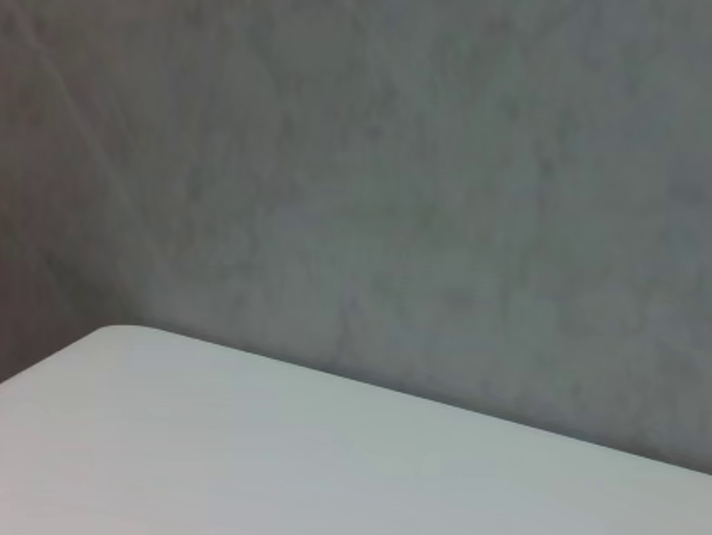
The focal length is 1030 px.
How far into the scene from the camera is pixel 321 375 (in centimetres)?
61.1

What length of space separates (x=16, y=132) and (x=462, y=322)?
0.958ft

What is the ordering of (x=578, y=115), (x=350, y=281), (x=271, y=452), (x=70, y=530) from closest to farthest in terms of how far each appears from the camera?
1. (x=70, y=530)
2. (x=271, y=452)
3. (x=578, y=115)
4. (x=350, y=281)

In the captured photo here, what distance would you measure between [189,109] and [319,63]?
0.083 meters

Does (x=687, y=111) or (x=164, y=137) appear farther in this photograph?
(x=164, y=137)

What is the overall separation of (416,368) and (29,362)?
0.813 ft

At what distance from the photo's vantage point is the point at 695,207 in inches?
21.91

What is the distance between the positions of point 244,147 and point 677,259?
0.826ft

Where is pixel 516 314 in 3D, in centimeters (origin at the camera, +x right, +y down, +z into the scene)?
(9.2, 2.7, 59.1)

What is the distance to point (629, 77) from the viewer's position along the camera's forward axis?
54.8cm

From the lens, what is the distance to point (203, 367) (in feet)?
1.957

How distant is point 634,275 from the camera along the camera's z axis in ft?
1.877

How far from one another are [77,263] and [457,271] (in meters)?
0.235

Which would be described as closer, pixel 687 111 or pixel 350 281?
pixel 687 111

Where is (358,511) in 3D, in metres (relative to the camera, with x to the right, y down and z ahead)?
(0.001, 0.109, 0.466)

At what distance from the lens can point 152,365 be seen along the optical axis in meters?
0.587

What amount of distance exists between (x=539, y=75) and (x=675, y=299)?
0.472 feet

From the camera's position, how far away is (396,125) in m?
0.581

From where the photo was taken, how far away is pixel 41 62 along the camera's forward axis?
61.9 centimetres

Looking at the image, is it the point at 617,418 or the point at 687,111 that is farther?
the point at 617,418

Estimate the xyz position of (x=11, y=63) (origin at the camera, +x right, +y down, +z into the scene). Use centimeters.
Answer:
(-20.5, -12.2, 62.3)

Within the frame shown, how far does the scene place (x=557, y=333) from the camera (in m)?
0.589

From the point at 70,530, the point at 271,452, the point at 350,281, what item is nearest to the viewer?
the point at 70,530
